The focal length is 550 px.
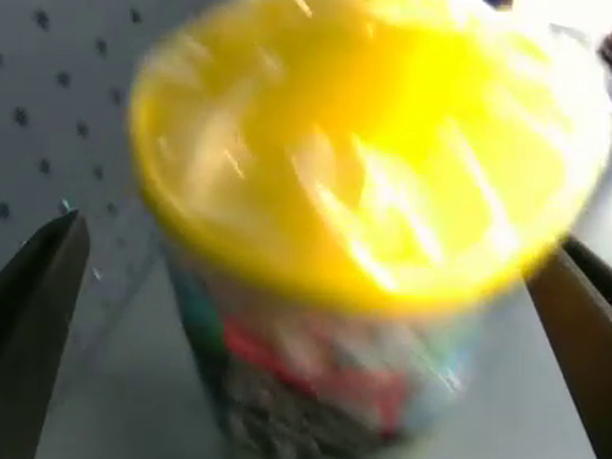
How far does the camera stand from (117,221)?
280 millimetres

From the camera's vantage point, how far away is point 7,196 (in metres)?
0.206

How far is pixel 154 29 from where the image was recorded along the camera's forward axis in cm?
27.5

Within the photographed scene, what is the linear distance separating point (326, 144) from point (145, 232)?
24.9 cm

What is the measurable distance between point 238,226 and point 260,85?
2.4cm

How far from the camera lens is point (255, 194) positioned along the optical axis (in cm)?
7.4

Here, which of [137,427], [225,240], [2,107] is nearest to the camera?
[225,240]

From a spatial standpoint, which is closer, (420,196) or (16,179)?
(420,196)

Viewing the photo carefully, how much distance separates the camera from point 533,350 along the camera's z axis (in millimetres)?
291

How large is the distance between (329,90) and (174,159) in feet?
0.080

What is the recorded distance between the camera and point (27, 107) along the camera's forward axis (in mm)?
207

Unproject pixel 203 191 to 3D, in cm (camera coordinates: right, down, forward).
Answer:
(-1.4, -0.5, 7.5)

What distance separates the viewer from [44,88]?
0.213 metres

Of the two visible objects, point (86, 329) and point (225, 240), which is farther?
point (86, 329)

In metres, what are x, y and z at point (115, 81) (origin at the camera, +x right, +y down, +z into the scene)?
(-0.089, -0.069, 0.256)

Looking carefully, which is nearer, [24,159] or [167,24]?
[24,159]

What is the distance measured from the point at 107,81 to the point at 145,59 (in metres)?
0.032

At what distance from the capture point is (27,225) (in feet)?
0.721

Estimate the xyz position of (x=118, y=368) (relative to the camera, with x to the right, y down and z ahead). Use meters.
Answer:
(-0.097, 0.072, 0.277)

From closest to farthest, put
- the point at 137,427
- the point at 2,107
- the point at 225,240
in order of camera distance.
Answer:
the point at 225,240 < the point at 2,107 < the point at 137,427

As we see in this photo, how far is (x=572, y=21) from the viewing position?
461mm

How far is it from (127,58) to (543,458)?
0.266 m

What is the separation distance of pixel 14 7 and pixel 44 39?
0.018 meters
